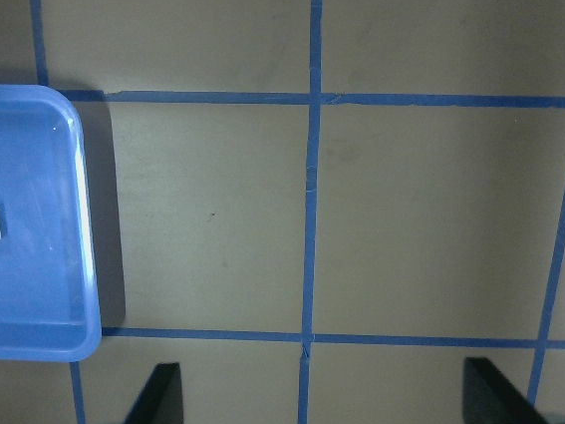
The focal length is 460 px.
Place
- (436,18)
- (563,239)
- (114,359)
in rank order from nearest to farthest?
1. (436,18)
2. (563,239)
3. (114,359)

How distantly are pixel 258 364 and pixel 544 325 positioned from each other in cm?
29.3

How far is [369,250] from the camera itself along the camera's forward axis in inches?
17.68

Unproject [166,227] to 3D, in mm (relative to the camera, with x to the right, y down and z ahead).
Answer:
(-112, 15, 450)

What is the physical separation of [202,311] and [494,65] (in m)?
0.357

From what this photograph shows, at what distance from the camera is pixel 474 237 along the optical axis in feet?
1.448

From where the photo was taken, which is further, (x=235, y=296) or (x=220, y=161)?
(x=235, y=296)

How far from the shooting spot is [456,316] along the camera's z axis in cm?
46.5

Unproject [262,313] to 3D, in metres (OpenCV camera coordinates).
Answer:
(-0.020, 0.103, 0.472)

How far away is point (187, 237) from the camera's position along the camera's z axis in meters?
0.452

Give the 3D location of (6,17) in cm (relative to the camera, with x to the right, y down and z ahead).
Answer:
(-24.1, -17.0, 40.0)

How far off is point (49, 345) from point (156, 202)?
17.7cm

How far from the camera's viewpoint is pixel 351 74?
0.403 metres

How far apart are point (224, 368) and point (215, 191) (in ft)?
0.632

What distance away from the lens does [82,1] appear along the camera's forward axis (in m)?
0.394

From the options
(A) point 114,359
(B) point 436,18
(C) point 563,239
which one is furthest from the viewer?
(A) point 114,359

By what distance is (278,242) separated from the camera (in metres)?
0.450

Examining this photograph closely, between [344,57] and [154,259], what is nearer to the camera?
[344,57]

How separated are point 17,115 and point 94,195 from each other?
98 millimetres

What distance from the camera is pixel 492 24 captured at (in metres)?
0.387

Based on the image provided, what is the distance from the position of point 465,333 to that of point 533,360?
0.078 m

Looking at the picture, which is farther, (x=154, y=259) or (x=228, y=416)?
(x=228, y=416)

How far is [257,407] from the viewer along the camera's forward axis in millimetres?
504
